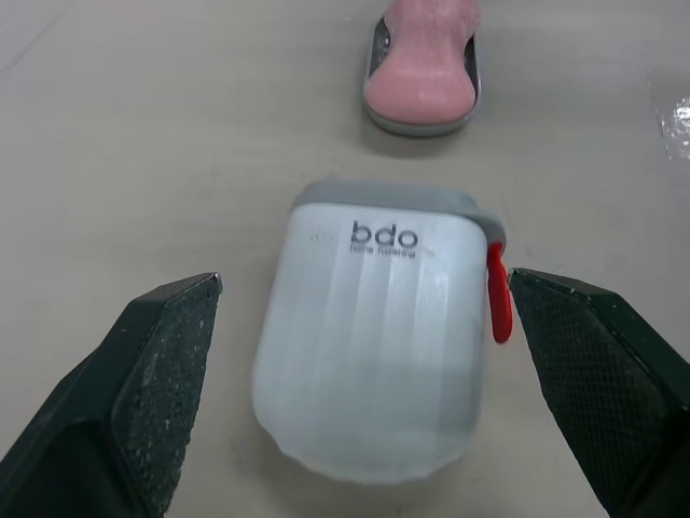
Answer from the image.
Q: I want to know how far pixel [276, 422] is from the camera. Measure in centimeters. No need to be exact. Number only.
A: 10
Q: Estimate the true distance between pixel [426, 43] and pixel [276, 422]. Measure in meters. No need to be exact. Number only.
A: 0.17
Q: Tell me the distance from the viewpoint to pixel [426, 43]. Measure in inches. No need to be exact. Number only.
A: 7
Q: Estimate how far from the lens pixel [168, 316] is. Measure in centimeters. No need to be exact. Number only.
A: 7
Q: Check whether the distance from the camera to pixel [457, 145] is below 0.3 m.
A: Yes.
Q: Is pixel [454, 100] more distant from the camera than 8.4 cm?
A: Yes.
